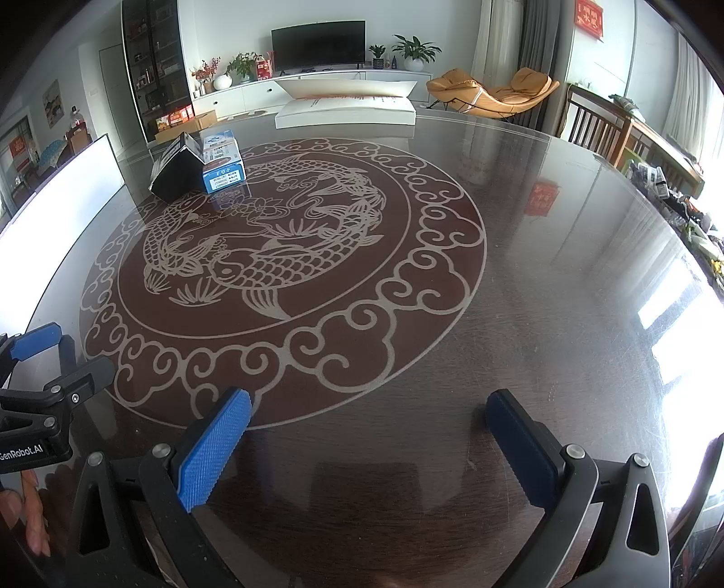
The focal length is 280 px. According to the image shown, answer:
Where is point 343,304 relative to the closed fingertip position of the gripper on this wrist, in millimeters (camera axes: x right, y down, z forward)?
(-13, -40, 16)

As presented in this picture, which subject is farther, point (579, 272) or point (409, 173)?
point (409, 173)

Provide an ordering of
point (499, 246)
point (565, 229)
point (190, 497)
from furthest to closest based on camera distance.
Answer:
point (565, 229), point (499, 246), point (190, 497)

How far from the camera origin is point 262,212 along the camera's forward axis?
0.647 ft

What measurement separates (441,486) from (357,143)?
326mm

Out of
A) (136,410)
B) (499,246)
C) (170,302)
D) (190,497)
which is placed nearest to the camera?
(190,497)

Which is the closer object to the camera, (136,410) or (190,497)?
(190,497)

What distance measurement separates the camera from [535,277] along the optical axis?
159 mm

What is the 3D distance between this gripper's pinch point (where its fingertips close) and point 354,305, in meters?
0.043

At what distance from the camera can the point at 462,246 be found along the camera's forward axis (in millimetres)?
173

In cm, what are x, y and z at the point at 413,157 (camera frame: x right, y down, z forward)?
(4.9, -15.9, 25.7)

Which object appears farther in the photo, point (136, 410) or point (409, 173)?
point (409, 173)

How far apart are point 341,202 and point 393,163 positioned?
9.0 cm

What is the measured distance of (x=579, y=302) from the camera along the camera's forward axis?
14.7cm

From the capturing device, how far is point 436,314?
142mm

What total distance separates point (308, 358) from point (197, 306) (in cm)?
7.9

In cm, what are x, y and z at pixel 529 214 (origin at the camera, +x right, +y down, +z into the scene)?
(14.2, -8.4, 20.4)

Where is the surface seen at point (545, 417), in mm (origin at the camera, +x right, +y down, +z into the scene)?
(85, 51, 106)

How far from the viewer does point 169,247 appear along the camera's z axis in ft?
0.586

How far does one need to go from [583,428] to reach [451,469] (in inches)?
2.99

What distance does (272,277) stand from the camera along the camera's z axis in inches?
6.19

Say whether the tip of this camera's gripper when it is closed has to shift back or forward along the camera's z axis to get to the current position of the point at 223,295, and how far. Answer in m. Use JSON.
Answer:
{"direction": "forward", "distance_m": 0.020}

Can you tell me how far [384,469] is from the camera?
9.8 cm

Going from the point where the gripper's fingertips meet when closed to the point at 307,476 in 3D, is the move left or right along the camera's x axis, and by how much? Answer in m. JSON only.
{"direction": "left", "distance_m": 0.024}

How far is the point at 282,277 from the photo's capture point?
15.7 centimetres

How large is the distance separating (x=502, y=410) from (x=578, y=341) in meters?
0.085

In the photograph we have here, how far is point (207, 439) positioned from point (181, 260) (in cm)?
14.9
